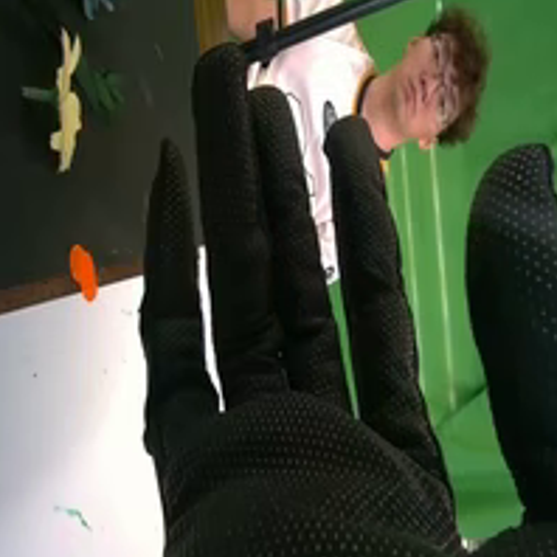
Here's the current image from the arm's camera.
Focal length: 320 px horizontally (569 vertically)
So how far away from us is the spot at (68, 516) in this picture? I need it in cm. 17.4
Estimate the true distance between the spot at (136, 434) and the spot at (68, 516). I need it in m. 0.055
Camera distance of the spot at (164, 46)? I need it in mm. 312
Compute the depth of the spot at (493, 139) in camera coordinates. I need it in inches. 45.1
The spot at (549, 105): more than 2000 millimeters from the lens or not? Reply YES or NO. NO
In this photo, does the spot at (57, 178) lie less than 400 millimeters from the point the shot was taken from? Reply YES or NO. YES
